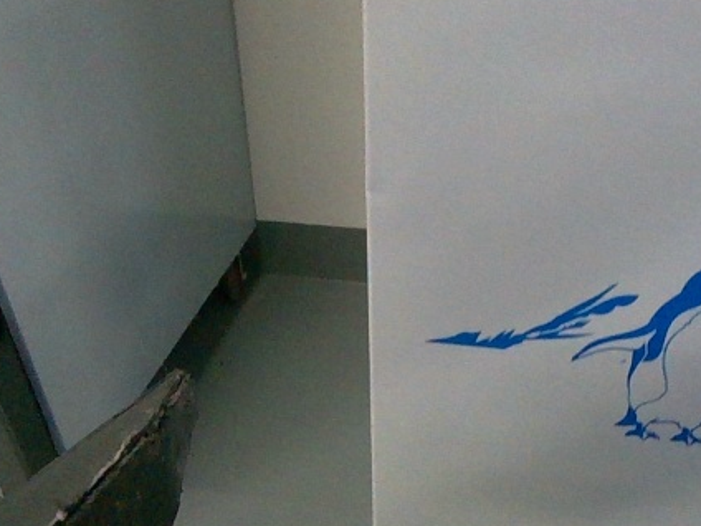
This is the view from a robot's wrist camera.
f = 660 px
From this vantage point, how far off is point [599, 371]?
14.5 inches
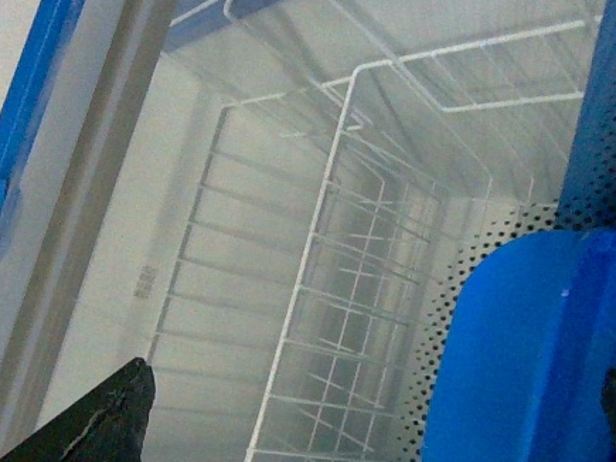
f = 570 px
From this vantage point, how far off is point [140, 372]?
3.7 inches
